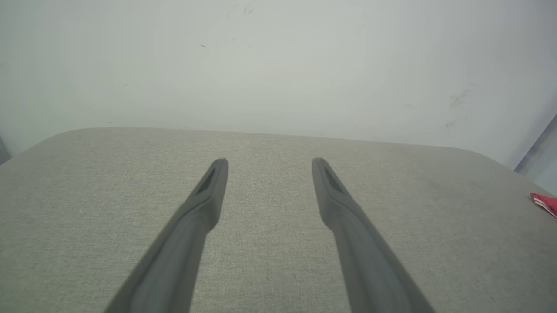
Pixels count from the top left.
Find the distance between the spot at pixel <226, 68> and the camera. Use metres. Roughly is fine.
Around 0.58 metres.
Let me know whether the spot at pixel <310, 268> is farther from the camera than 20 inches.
No.
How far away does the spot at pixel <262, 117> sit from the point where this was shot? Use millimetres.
Around 659 millimetres.
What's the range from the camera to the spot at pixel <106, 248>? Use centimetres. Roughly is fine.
Around 20 centimetres.
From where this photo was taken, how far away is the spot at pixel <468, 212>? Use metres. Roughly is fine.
Around 0.32 metres.
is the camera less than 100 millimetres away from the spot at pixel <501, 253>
No.
